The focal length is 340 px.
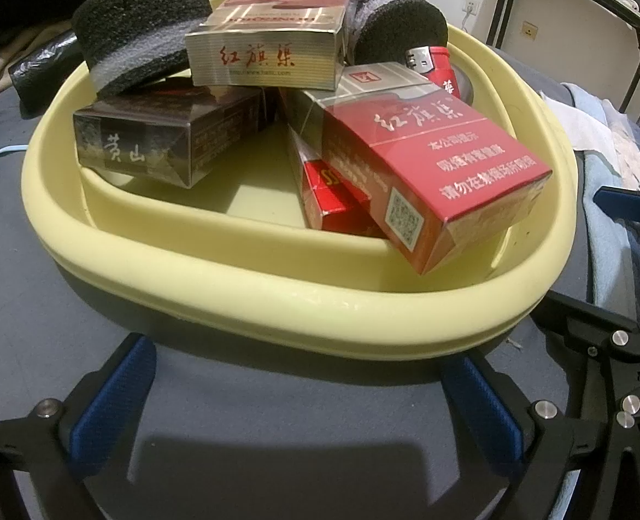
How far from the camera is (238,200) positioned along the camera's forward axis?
0.13 m

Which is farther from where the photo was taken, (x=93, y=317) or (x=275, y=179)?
(x=275, y=179)

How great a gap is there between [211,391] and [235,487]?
0.03m

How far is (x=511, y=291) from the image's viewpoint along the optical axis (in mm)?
78

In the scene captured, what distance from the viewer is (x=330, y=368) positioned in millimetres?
108

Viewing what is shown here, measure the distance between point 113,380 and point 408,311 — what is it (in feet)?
0.26

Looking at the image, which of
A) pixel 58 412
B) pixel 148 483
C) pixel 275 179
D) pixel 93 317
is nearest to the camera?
pixel 58 412

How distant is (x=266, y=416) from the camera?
0.319 ft

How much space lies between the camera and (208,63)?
93 mm

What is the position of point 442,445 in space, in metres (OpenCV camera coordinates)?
(0.043, 0.063, 0.097)

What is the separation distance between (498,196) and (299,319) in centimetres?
5.9

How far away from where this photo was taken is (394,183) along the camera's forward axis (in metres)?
0.08

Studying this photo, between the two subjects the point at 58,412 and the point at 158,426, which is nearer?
the point at 58,412

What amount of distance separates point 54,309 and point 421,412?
0.14 metres

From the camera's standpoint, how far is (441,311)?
7.4cm

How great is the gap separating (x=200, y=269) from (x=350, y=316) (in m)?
0.04

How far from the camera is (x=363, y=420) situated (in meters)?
0.10

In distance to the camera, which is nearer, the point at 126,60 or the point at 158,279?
the point at 158,279

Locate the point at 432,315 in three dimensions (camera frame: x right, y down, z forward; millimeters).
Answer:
(26, 13, 73)

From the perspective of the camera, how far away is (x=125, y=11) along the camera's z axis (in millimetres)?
86

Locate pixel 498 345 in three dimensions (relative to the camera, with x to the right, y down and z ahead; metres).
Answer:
(0.072, 0.035, 0.118)

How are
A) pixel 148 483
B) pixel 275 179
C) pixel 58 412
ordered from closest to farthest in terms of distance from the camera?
pixel 58 412 < pixel 148 483 < pixel 275 179

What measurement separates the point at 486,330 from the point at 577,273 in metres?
0.13
